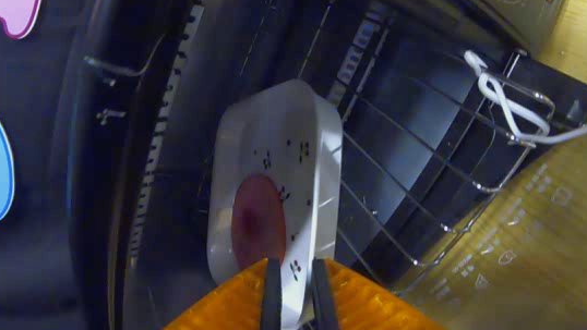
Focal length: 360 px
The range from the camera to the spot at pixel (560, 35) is 14.2 cm.
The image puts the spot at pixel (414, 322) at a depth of 9.2 cm.
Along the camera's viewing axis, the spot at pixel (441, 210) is 16.8 cm out.
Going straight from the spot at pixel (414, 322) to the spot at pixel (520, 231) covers 10.5 cm.
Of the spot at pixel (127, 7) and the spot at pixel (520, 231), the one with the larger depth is the spot at pixel (520, 231).
